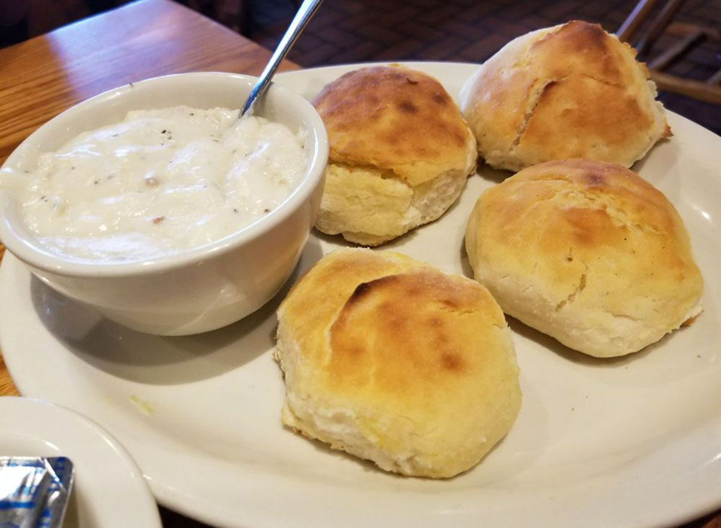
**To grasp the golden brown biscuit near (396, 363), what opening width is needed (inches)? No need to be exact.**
3

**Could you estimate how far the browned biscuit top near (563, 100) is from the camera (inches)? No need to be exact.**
12

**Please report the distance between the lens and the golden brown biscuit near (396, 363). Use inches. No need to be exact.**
9

